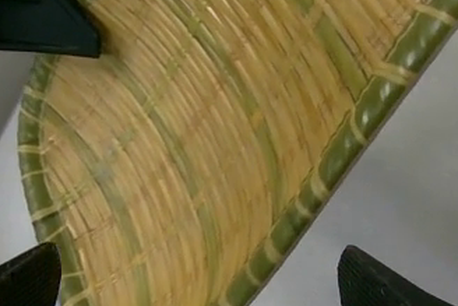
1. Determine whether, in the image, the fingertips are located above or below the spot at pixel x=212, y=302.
above
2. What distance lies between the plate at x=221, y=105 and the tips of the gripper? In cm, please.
7.4 centimeters
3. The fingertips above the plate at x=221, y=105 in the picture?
no
